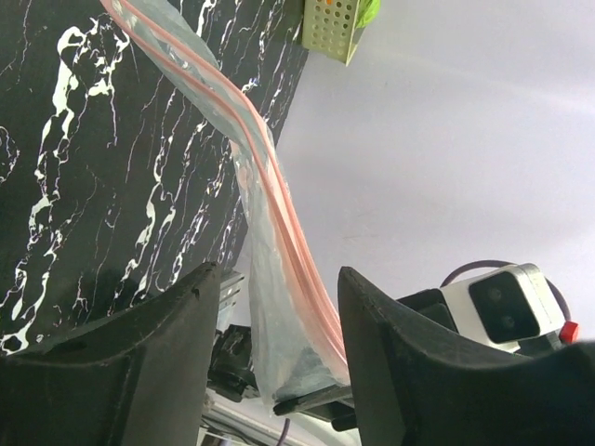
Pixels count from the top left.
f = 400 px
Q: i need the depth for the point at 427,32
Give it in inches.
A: 30.0 inches
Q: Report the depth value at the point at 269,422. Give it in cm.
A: 79.1 centimeters
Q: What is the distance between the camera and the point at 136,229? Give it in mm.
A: 368 millimeters
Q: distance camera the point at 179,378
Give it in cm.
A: 9.2 centimeters
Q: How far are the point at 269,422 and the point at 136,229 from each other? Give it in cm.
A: 58.3 centimeters
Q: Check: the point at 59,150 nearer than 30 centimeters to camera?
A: yes
